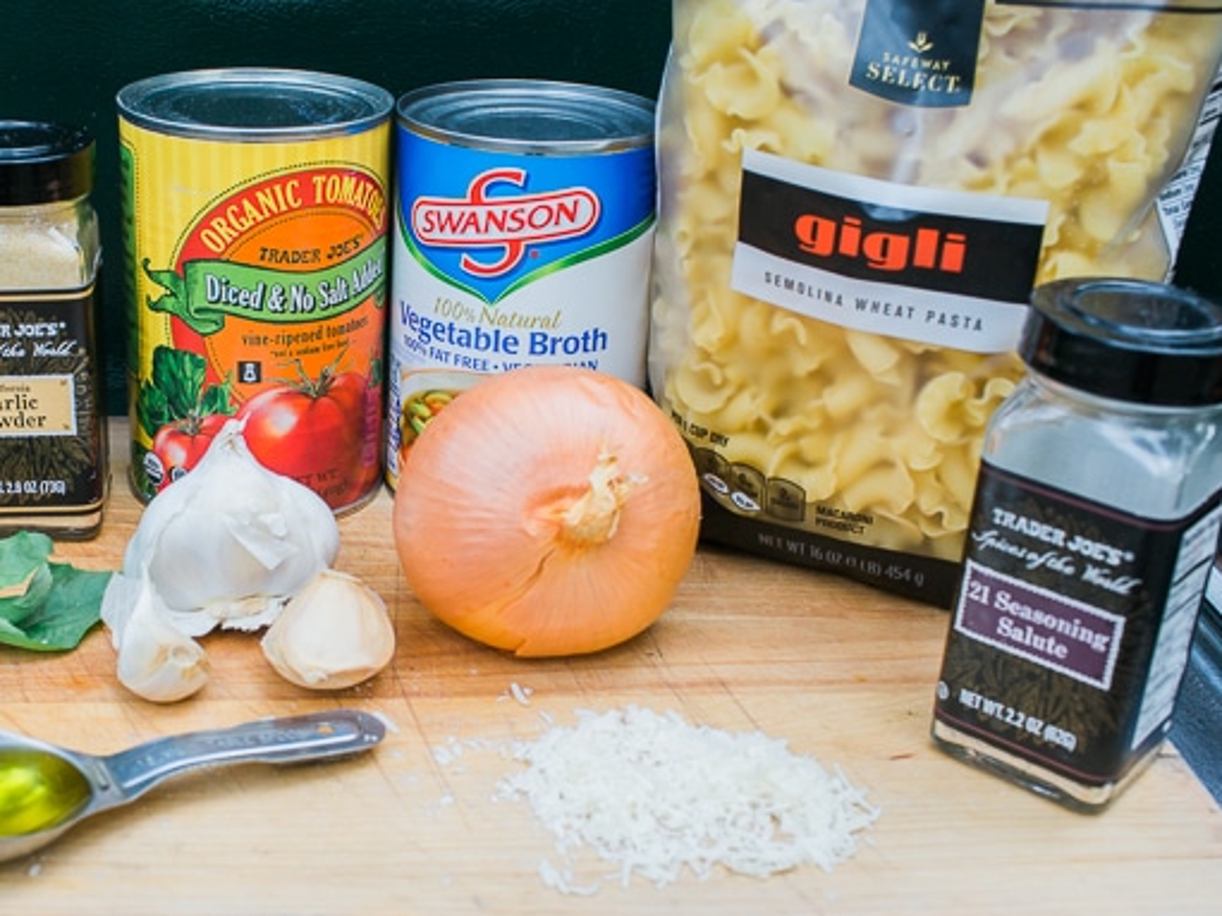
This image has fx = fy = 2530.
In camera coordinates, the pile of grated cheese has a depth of 0.547 m.
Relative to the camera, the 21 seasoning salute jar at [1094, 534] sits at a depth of 0.529 m.
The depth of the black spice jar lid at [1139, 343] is 0.511 m.
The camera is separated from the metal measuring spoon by 0.541 m.
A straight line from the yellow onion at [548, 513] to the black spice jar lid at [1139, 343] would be 0.144 m long.
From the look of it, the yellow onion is 0.590 m from the camera.
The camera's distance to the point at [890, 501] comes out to 0.620 m.
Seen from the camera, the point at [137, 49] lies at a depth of 0.681 m.
